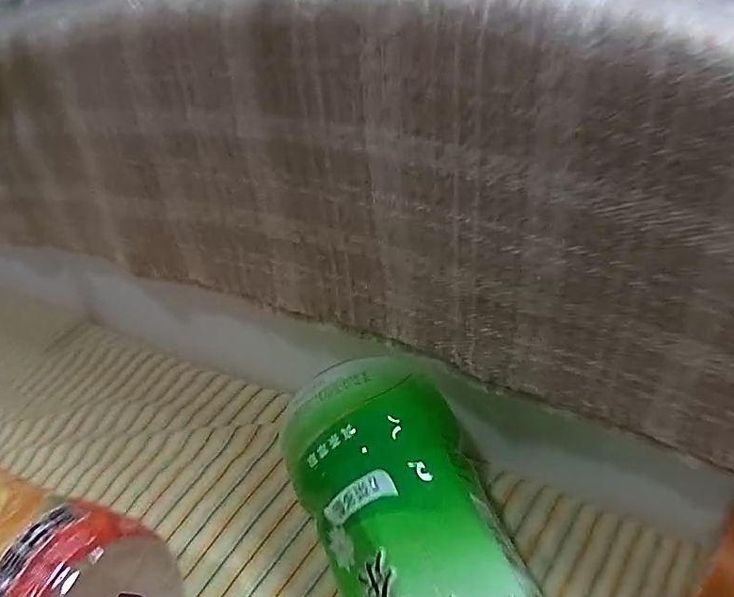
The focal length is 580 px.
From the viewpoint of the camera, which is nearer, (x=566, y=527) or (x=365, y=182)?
(x=365, y=182)

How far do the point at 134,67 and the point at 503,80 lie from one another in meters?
0.13

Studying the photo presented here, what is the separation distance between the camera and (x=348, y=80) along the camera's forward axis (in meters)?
0.16

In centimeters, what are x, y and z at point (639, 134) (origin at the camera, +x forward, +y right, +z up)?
(12.5, 6.4, 4.3)

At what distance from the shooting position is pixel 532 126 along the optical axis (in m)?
0.14

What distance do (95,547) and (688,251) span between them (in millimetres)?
185

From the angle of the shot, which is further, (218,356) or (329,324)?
(218,356)

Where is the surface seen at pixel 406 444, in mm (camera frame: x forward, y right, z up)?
(183, 13, -47)

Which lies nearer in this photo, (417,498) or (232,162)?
(417,498)

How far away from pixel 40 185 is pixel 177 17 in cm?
14.5

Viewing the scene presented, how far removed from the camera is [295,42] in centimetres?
15.7

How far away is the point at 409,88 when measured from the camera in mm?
150

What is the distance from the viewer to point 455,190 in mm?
162

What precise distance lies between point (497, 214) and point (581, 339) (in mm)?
48

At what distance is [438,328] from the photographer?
200 millimetres

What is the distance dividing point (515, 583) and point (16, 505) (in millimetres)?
162

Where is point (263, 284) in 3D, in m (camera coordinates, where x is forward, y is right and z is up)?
(0.232, -0.042, 0.006)

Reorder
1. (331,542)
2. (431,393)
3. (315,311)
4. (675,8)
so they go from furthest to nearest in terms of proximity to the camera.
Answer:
1. (315,311)
2. (431,393)
3. (331,542)
4. (675,8)

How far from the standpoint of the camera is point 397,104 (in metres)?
0.15

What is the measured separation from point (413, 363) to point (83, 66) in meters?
0.18

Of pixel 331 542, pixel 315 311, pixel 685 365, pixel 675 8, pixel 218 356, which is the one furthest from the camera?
pixel 218 356

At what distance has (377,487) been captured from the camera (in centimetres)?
17.3

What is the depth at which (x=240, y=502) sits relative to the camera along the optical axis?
23.8 cm
